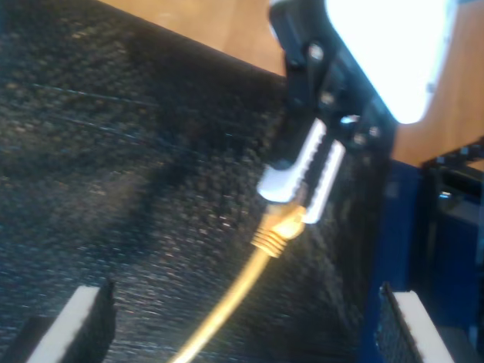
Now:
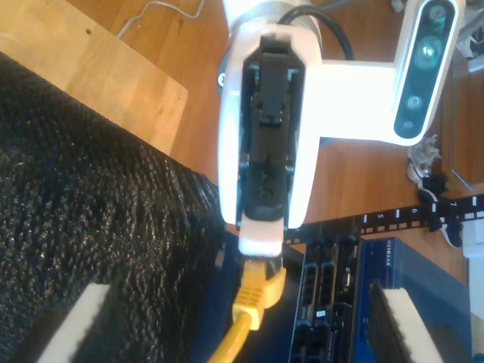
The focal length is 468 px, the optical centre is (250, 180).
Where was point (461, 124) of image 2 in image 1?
out of view
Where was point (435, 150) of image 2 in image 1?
out of view
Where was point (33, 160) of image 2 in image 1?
[197, 113]
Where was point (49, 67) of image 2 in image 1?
[205, 34]
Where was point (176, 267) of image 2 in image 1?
[343, 198]
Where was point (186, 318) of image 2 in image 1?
[360, 247]
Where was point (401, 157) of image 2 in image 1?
out of view
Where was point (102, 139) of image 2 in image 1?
[253, 85]
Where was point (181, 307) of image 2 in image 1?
[353, 236]
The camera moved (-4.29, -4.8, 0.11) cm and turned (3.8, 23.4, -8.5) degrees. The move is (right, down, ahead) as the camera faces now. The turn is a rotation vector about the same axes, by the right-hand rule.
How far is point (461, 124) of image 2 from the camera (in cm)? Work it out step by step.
Same point in image 1: out of view, so can't triangulate
Estimated depth ≈ 322.9 cm
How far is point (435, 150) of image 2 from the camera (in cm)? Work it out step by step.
Same point in image 1: out of view, so can't triangulate
Estimated depth ≈ 298.2 cm
